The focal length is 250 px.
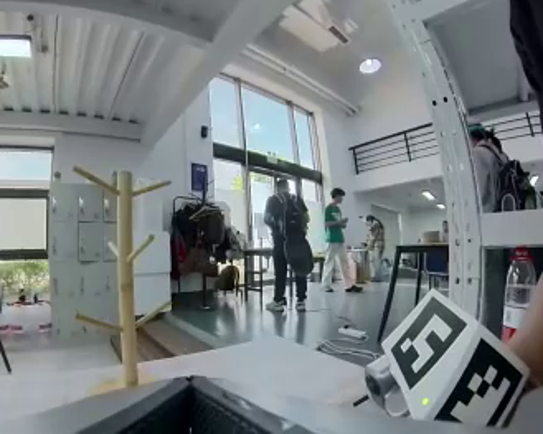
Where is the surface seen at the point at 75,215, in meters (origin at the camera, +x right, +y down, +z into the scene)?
(-2.056, -0.084, 2.120)

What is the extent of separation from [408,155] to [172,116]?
582.7 cm

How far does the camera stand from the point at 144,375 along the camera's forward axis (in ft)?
1.16

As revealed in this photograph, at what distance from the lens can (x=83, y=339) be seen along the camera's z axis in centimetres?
195.3

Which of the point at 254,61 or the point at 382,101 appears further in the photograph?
the point at 382,101

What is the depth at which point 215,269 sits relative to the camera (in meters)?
3.02

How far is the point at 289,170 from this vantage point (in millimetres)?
5978

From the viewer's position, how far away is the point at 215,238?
3110 mm

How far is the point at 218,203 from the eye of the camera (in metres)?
3.91

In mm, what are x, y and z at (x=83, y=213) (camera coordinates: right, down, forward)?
(-1992, -98, 2187)

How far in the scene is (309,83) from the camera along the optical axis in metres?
6.10

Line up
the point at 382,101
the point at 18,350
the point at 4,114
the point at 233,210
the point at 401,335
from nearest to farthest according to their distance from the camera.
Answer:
the point at 401,335 < the point at 18,350 < the point at 4,114 < the point at 233,210 < the point at 382,101

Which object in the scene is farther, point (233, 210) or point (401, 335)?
point (233, 210)

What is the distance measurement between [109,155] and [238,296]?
2.83 metres

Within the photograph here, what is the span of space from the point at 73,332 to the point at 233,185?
3.64m

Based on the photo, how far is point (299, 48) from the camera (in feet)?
17.65

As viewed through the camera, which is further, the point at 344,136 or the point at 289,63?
the point at 344,136

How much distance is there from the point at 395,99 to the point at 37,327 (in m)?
8.34

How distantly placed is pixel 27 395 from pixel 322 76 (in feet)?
24.11

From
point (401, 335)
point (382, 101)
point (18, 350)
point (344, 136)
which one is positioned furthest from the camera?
point (344, 136)

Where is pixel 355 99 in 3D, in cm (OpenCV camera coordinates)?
(249.2, -330.0, 720.8)

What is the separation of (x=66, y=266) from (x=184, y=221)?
157.2 centimetres

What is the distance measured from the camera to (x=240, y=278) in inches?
155.32
